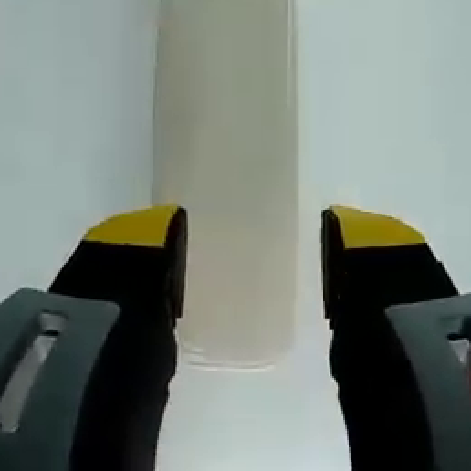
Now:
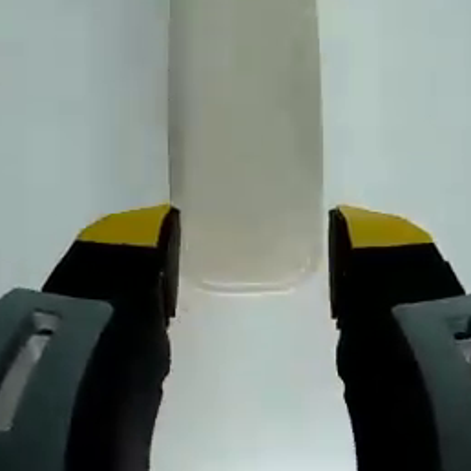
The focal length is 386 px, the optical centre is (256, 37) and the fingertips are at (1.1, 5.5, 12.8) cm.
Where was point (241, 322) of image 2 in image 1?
[230, 392]
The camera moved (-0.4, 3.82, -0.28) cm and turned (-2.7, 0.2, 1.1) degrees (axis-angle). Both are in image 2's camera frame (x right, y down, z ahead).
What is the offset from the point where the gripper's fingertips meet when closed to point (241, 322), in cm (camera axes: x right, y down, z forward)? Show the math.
In image 1: (230, 392)
Lens distortion: too large to triangulate
Depth: about 14.1 cm
Right of the camera: about -0.6 cm
Down from the camera: about 13.0 cm
Offset = (right, down, depth) - fingertips = (-0.6, 13.0, 14.1) - (1.1, 5.5, 12.8) = (-1.7, 7.5, 1.3) cm
Between the fingers? no
